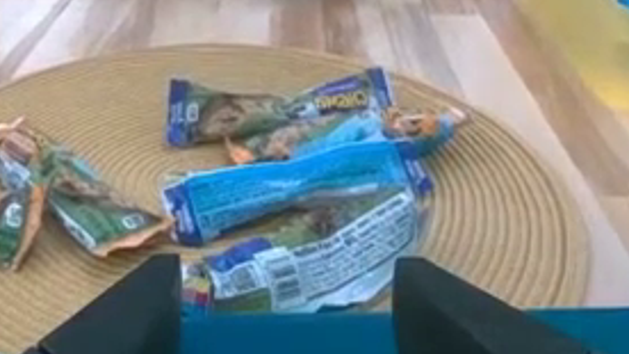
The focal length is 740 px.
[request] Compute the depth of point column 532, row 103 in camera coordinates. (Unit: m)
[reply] 0.502 m.
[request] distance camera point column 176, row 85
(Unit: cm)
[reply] 43.9 cm.
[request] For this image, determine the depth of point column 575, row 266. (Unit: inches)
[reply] 13.7 in.
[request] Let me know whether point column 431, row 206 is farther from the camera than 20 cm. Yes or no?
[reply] Yes.
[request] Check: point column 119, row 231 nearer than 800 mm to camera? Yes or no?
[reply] Yes.
